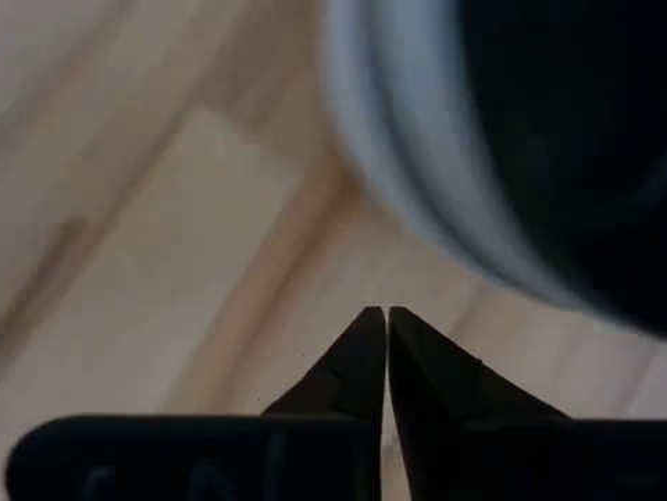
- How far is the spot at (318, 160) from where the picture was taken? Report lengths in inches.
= 6.3
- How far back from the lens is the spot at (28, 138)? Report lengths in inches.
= 5.1
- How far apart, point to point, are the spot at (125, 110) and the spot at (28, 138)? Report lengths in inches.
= 1.1
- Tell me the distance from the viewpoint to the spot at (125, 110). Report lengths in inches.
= 5.4
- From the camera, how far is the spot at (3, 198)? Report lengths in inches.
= 5.1
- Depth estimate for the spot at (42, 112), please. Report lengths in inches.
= 5.1
